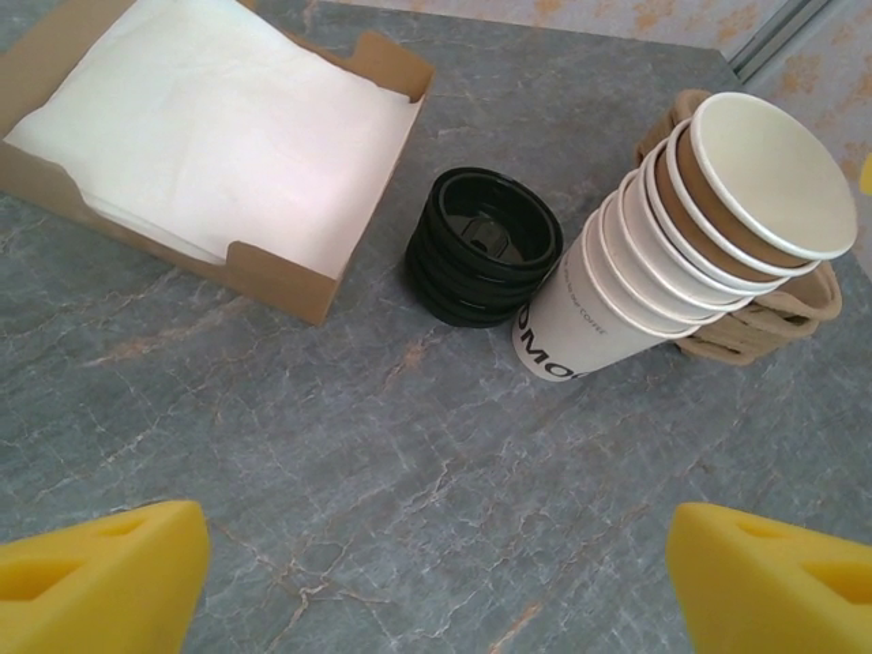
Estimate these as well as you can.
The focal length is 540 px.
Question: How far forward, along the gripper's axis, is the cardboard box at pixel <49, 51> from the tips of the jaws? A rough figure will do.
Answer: approx. 11 in

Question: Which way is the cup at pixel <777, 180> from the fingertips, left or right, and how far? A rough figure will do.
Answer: right: 6 in

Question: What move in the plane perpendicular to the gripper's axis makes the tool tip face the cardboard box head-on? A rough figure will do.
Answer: left: 9 in, up: 3 in

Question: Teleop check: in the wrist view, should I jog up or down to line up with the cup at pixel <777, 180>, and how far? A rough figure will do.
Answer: up: 1 in

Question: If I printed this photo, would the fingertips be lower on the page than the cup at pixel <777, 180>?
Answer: yes

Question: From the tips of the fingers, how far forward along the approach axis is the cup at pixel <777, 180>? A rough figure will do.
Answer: approx. 7 in

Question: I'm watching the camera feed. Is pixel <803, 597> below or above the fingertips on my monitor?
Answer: below

